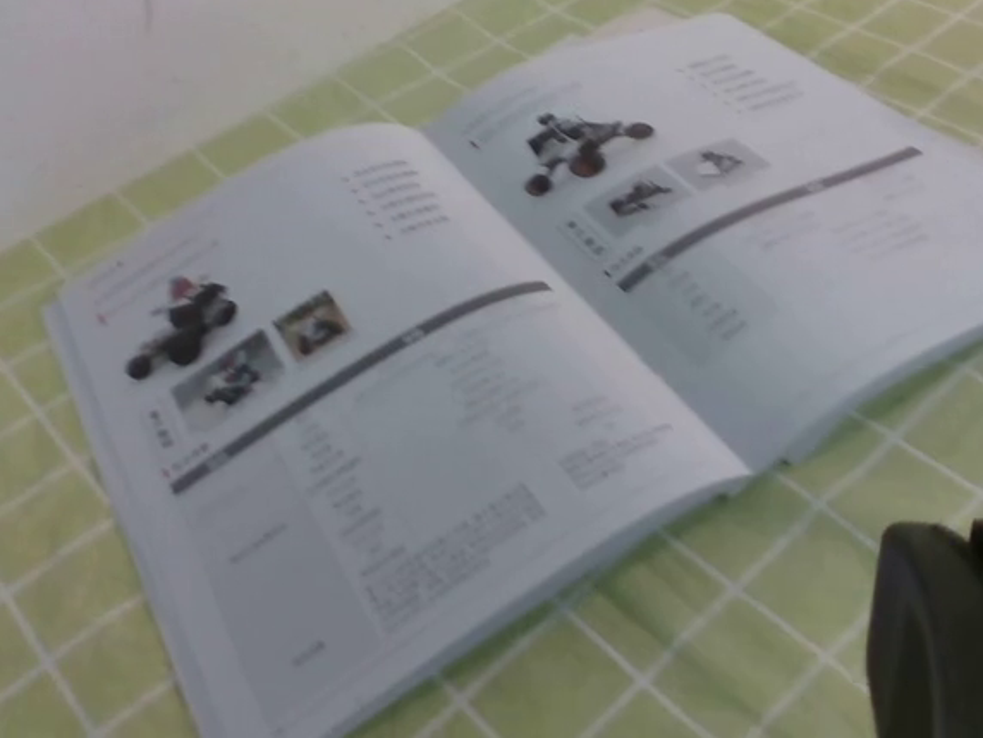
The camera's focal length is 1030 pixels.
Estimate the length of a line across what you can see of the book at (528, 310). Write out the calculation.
Physical size ~ 43.0 cm
Endpoints: (131, 549), (876, 102)
Size in the image = sqrt((876 - 131)**2 + (549 - 102)**2) = 869 px
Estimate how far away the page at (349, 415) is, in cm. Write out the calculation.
Physical size ~ 21.1 cm
Endpoints: (135, 550), (564, 282)
Size in the image = sqrt((564 - 135)**2 + (550 - 282)**2) = 506 px
Depth = focal length * physical size / size in the image = 1030 * 21.1 / 506 = 43.0 cm
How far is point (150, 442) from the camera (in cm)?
44.9
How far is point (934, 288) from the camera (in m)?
0.453
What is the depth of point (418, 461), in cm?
40.6
